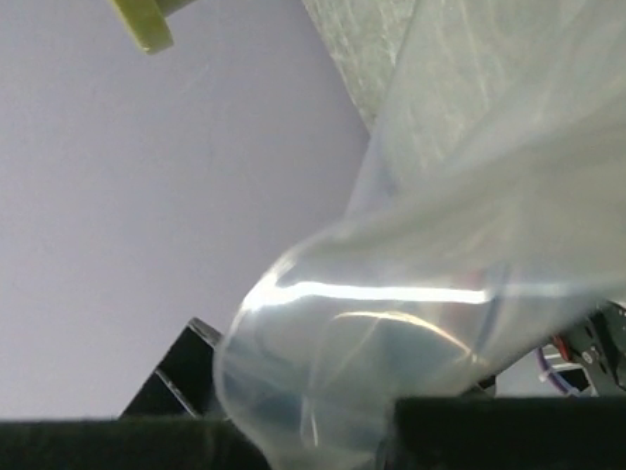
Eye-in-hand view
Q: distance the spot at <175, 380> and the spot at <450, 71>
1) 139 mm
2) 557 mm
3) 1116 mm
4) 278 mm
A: 4)
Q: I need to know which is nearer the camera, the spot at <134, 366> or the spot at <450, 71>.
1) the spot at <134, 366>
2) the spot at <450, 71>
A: 2)
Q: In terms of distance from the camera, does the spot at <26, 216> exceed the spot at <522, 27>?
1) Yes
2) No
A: 1)
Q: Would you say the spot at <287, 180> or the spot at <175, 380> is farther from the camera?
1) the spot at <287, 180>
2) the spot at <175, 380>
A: 1)
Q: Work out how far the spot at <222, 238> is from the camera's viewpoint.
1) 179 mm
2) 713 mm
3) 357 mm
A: 2)
